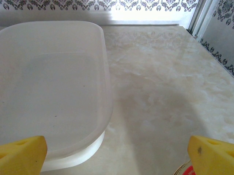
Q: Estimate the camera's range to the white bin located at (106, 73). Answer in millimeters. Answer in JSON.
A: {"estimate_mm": 160}
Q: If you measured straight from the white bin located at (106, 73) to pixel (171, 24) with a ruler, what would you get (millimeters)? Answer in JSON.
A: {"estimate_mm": 392}
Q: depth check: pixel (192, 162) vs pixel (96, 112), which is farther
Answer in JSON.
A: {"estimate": "pixel (96, 112)"}
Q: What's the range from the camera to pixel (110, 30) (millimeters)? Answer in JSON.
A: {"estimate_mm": 390}
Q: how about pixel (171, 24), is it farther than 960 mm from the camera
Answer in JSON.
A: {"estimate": false}
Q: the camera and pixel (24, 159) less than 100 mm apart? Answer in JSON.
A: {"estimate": true}
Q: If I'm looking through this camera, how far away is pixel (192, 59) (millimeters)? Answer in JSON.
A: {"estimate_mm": 306}
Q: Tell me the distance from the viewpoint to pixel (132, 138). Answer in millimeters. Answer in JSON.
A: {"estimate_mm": 177}
